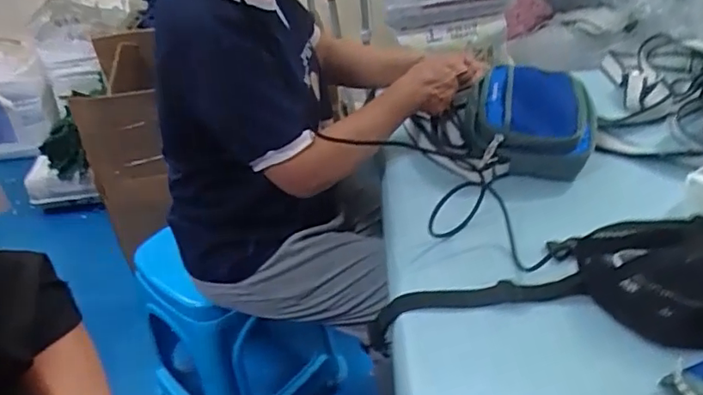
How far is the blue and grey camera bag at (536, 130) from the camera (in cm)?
80.8
